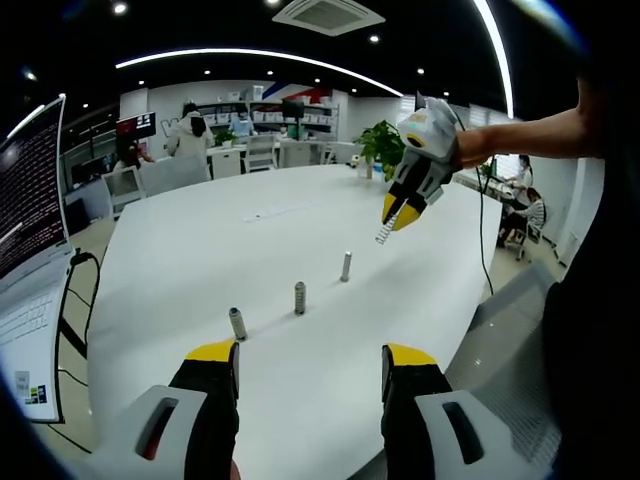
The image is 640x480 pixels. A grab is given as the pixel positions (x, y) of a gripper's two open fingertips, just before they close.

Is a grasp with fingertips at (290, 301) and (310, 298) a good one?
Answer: Yes

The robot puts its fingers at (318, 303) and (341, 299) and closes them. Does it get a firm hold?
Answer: No

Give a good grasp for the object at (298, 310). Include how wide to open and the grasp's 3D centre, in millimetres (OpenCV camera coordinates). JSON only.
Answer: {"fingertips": [[286, 300], [313, 298]], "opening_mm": 40, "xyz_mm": [-21, 73, 302]}

